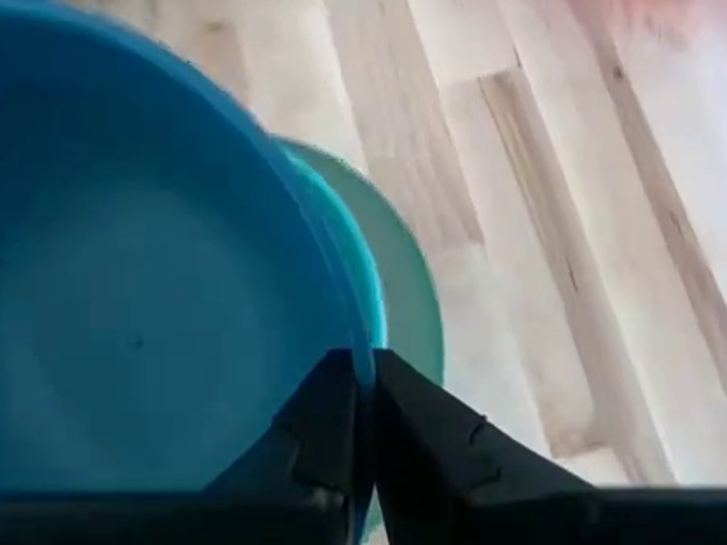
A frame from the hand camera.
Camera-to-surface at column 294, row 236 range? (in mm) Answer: 122
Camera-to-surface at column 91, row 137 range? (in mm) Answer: 123
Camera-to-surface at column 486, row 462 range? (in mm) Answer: 66
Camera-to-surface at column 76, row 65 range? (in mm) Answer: 107
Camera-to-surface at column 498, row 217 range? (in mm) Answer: 280
